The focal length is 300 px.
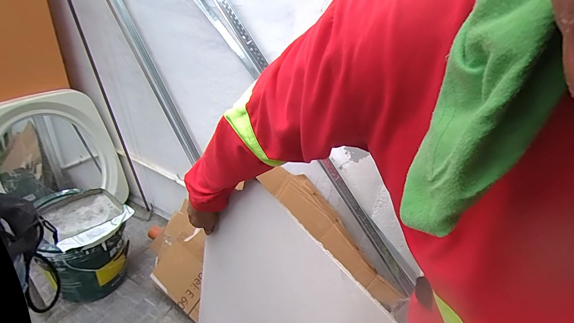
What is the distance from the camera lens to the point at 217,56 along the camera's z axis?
39.72 inches

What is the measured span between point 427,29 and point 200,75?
1.02 meters

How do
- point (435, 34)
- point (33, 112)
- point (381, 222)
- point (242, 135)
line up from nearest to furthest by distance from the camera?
point (435, 34) < point (242, 135) < point (381, 222) < point (33, 112)

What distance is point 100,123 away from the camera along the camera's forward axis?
4.646 ft

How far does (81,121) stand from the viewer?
1353 mm

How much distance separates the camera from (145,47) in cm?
112.4

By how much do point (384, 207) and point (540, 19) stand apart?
88.8 cm

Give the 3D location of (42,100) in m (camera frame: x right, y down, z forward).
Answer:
(-0.979, -0.244, 1.195)

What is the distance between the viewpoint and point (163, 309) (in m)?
1.22

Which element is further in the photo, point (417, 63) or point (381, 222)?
point (381, 222)

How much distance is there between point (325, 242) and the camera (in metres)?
0.99

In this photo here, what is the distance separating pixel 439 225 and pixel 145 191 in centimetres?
172.8

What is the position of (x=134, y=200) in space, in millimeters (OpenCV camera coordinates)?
(-879, 221, 1712)

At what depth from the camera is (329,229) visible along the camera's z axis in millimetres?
1001

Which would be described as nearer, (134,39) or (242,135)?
(242,135)

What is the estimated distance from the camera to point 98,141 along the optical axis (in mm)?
1474

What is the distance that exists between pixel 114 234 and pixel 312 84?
1.11 metres

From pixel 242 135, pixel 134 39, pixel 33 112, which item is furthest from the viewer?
pixel 33 112

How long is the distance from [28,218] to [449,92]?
632mm

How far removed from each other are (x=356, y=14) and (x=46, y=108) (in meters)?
1.46

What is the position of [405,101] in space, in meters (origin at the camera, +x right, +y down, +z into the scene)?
(0.078, -0.039, 0.196)

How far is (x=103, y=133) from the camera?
145.4cm
